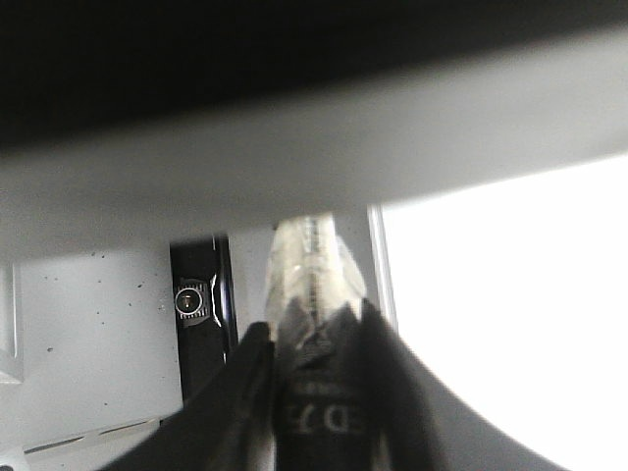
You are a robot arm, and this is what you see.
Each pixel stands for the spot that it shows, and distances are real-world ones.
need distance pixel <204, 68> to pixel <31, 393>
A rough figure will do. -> 56 cm
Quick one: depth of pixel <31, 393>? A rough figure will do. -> 53 cm
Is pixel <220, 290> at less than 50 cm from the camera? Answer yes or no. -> No
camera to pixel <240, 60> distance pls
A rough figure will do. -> 10 cm
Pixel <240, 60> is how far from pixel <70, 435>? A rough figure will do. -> 62 cm
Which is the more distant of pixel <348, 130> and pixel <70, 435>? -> Pixel <70, 435>
